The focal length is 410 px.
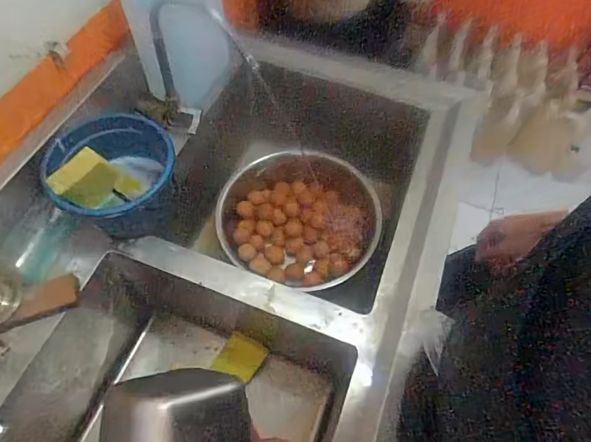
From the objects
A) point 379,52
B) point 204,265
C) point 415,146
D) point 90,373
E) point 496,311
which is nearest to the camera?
point 496,311

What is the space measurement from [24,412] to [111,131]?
529mm

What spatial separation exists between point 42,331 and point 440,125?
0.83 meters

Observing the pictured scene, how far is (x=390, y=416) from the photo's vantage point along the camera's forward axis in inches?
21.80

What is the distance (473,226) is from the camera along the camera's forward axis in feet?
5.93

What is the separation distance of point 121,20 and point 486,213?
162.4cm

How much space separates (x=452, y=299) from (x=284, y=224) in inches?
19.18

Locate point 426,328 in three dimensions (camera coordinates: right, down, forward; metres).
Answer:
(0.195, 0.160, 0.607)

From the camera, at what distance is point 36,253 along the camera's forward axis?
0.66 meters

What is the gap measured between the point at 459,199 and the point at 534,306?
130.6 cm

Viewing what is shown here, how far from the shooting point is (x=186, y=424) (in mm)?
412

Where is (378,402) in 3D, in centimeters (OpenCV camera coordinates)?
(11.5, 25.2, 56.8)

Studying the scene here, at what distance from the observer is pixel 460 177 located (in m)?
1.77

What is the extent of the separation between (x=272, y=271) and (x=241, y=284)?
0.899 ft

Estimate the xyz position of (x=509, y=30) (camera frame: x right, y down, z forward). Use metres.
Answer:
(0.920, -0.819, 1.743)

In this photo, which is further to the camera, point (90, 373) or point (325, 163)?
point (325, 163)

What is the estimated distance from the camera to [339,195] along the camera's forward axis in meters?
1.01

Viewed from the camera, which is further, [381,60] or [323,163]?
[381,60]

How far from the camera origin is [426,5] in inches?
59.61

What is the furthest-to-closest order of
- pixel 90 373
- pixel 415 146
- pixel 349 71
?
pixel 415 146 → pixel 349 71 → pixel 90 373

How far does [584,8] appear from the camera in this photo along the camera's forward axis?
170.4 centimetres

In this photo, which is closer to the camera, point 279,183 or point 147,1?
point 147,1

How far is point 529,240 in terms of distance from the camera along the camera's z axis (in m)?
0.58
